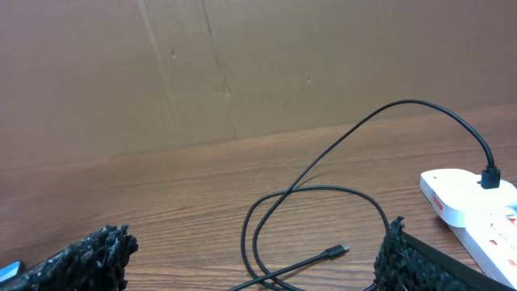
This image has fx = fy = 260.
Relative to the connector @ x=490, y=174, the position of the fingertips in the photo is lower.
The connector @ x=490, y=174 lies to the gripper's right.
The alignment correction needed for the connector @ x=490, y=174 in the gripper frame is 231 mm to the right and 62 mm down.
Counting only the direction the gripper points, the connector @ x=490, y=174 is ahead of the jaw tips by 151 mm.
